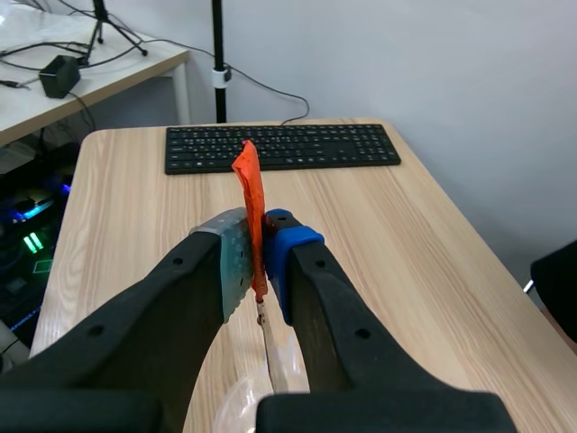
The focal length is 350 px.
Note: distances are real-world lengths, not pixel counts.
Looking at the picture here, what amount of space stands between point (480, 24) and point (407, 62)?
0.134 metres

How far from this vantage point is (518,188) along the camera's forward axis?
72.2cm

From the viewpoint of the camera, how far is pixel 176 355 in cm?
8.1

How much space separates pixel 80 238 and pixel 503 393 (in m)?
0.545

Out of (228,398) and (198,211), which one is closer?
(228,398)

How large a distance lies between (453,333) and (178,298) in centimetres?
42.8

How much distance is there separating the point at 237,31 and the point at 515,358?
80.4cm

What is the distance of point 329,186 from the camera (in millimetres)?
596

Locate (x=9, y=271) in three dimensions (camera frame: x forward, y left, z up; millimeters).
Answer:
(935, 765, -155)

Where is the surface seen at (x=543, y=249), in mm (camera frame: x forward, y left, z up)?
(774, -553, -78)

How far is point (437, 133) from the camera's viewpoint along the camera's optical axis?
73.3 centimetres

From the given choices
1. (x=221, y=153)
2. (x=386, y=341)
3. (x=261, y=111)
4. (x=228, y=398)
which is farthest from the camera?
(x=261, y=111)

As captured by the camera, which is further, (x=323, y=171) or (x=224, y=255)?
(x=323, y=171)

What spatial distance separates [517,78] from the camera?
2.002 ft

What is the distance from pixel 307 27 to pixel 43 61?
24.11 inches

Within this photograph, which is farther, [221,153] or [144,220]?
[221,153]

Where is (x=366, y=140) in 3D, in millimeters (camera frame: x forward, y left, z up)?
(679, -139, 142)

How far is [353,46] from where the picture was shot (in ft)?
2.325

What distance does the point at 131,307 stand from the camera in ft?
0.229

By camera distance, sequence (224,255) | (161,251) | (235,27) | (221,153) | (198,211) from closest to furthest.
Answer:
(224,255), (161,251), (198,211), (221,153), (235,27)

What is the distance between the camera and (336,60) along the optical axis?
0.743 meters

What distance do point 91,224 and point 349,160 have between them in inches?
16.63

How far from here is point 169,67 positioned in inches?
34.71
